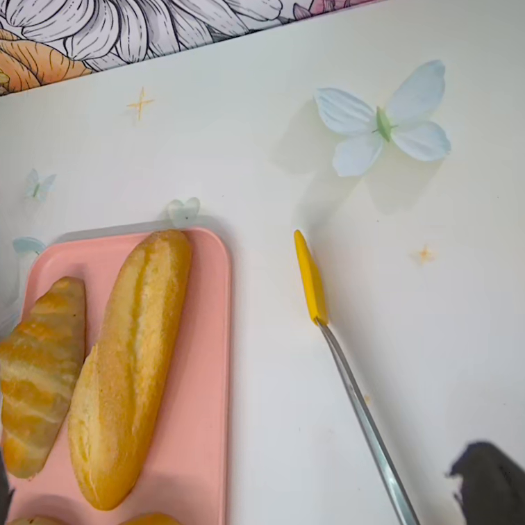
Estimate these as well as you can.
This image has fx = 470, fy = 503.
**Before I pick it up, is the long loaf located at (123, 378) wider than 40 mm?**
Yes.

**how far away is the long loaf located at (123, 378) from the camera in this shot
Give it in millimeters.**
Approx. 345 mm.

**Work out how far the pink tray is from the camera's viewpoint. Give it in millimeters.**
Approx. 347 mm.

